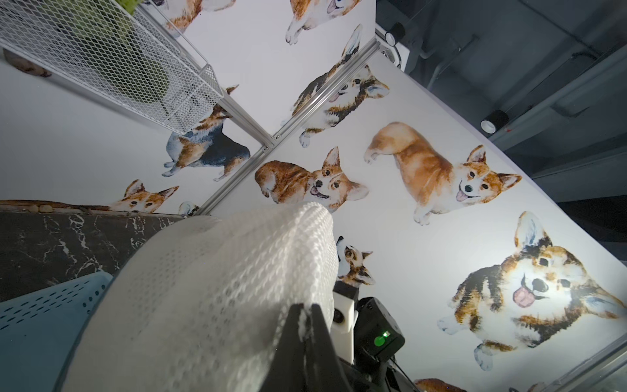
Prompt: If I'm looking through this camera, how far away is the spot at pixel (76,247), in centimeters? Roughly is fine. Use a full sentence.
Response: From the viewpoint of this photo, the spot at pixel (76,247) is 46 centimeters away.

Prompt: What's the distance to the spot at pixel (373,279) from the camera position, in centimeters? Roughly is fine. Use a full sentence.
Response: The z-distance from the camera to the spot at pixel (373,279) is 71 centimeters.

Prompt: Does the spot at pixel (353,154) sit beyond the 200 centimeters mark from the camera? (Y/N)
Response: N

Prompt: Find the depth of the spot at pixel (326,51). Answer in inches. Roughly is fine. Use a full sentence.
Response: Seen from the camera, the spot at pixel (326,51) lies at a depth of 28 inches.

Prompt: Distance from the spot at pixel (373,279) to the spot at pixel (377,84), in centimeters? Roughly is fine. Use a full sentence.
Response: The direct distance between the spot at pixel (377,84) and the spot at pixel (373,279) works out to 64 centimeters.

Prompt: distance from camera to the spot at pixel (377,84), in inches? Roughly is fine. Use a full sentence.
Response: Measured from the camera, the spot at pixel (377,84) is 31 inches away.

